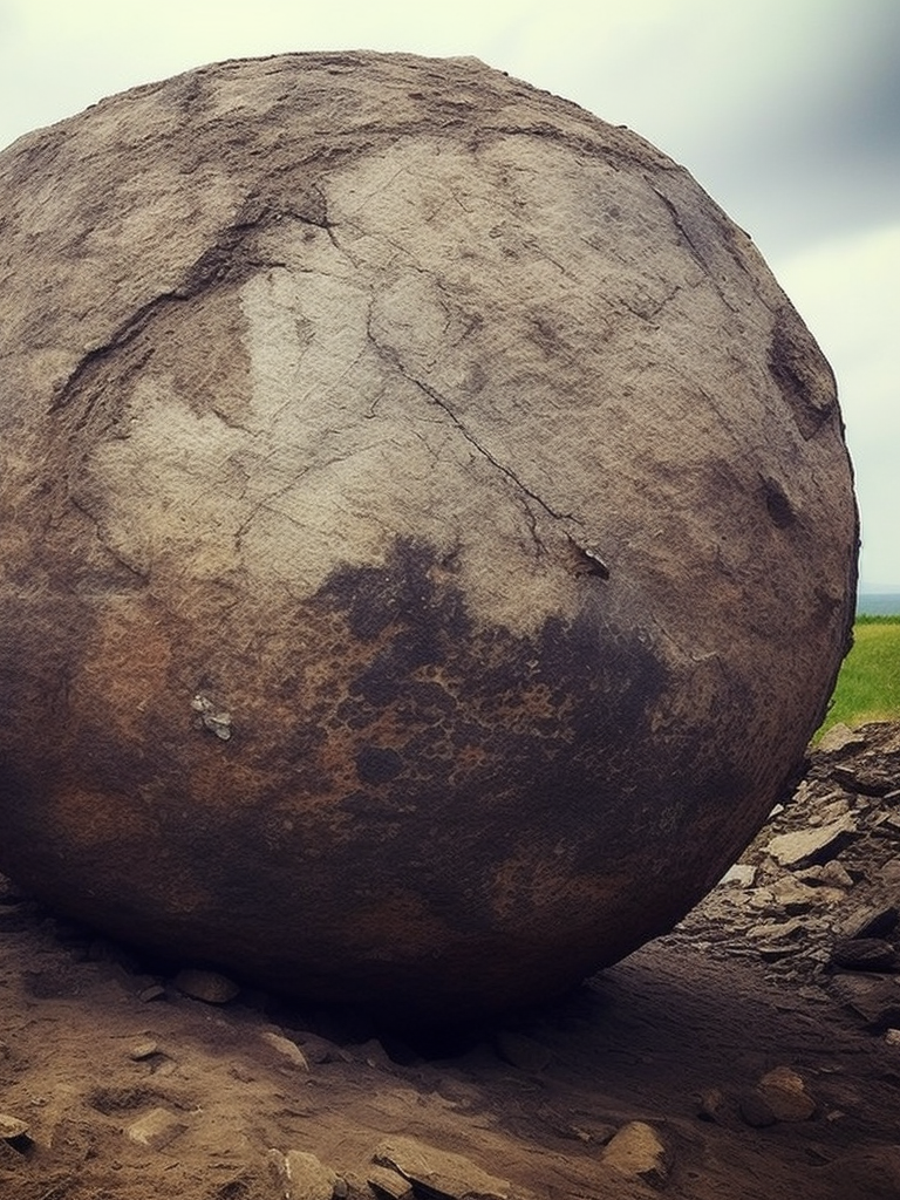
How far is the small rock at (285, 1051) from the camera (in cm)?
338.7
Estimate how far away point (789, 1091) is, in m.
3.744
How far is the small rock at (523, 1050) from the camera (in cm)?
394.3
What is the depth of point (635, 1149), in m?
3.141
